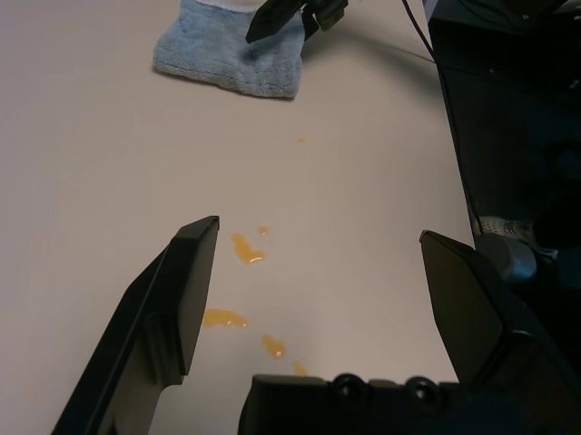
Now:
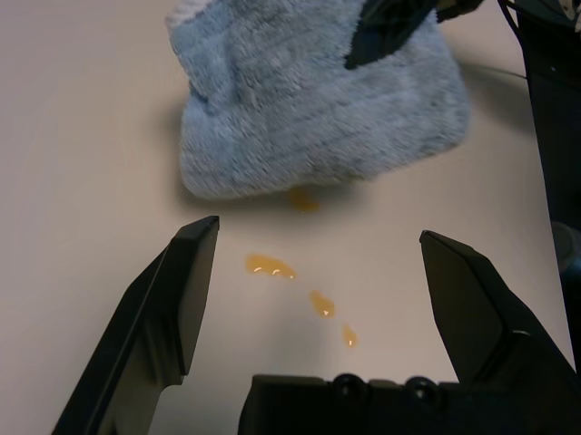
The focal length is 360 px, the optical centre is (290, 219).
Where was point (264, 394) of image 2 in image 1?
on the gripper
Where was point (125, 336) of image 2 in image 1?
on the gripper
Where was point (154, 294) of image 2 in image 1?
on the gripper
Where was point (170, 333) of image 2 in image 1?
on the gripper
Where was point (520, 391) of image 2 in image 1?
on the gripper
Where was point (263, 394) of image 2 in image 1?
on the gripper
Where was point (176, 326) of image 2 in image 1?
on the gripper
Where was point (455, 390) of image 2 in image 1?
on the gripper
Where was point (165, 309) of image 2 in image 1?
on the gripper
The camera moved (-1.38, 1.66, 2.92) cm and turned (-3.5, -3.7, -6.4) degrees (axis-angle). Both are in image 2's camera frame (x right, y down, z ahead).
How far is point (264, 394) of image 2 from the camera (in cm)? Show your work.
Same point in image 1: it moves with the camera, so can't triangulate
Depth ~ 5.8 cm
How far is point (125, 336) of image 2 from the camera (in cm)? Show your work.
Same point in image 1: it moves with the camera, so can't triangulate
Depth ~ 7.0 cm
